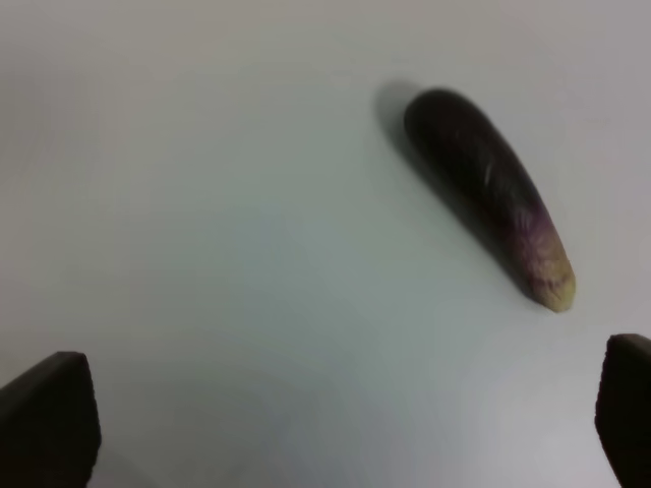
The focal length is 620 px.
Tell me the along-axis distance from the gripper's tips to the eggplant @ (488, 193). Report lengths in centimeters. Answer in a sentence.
That'd be 23.1 centimeters.
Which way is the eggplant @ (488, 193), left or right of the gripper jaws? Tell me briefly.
Easy: right.
